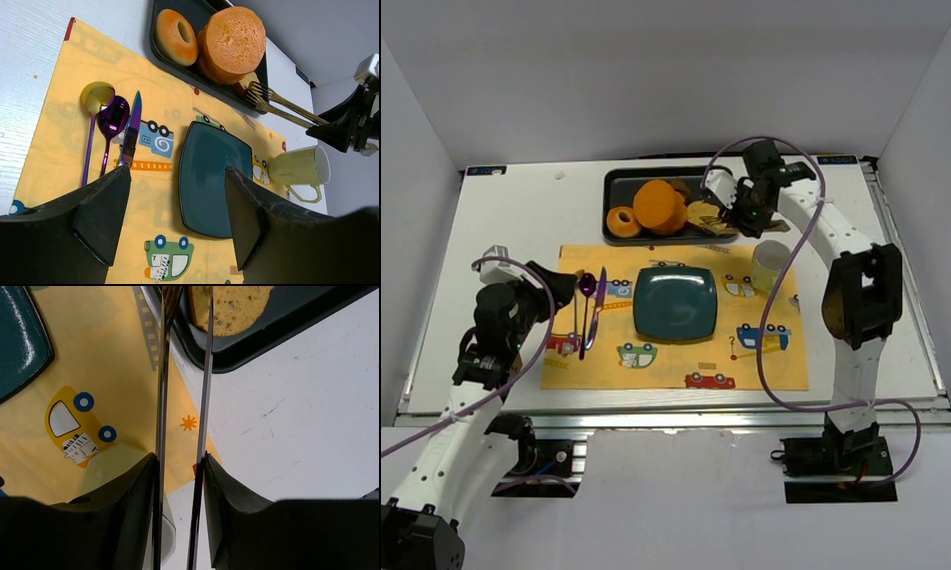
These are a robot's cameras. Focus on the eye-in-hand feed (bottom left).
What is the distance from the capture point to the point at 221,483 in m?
0.092

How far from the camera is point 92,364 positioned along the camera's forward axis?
208 mm

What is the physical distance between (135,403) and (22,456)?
0.408 feet

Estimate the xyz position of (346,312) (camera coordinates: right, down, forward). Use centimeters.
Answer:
(17.1, -13.1, 25.1)

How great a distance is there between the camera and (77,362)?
0.669 ft

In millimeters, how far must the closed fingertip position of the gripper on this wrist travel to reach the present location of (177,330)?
113

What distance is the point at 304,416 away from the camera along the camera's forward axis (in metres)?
0.304

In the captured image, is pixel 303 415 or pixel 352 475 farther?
pixel 352 475

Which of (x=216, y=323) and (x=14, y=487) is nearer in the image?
(x=216, y=323)

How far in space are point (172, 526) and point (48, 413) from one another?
0.155m

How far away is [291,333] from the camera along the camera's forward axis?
22.1 centimetres

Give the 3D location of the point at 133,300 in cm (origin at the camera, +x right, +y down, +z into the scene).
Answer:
(-4.7, -11.1, 19.4)

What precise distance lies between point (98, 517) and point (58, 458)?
0.727 feet

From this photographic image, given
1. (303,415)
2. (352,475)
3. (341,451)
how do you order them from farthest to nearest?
(352,475) → (341,451) → (303,415)

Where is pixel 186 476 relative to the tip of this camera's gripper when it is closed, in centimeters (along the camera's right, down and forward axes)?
(0.2, 4.1, 14.8)

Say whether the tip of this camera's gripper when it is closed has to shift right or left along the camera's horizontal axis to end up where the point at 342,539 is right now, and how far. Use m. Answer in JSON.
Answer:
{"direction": "right", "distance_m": 0.027}

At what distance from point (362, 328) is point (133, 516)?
0.324 meters

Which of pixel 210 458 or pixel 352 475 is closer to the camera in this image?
pixel 210 458

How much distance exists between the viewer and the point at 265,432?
11.80 inches

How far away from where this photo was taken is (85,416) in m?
0.227

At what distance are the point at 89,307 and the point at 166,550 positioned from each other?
20.6cm

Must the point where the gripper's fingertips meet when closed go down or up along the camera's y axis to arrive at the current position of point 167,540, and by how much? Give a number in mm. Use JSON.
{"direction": "down", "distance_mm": 68}

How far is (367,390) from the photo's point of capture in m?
0.313

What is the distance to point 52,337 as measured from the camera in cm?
19.0

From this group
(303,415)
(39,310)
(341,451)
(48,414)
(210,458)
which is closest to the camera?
(210,458)

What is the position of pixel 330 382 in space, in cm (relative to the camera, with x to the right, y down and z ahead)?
(17.7, -6.2, 29.0)

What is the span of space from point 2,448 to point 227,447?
0.785 ft
